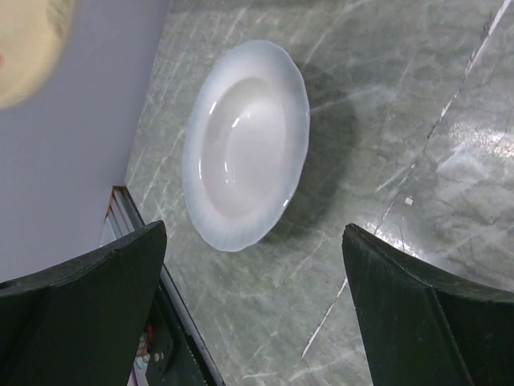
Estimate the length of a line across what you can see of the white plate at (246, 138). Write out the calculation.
True span ≈ 17.4 cm
Edges: (226, 250), (266, 41)
Apparent span = √((266 - 226)² + (250 - 41)²) = 213 px
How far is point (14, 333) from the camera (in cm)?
6.1
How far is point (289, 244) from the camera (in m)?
0.267
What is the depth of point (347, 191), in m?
0.227
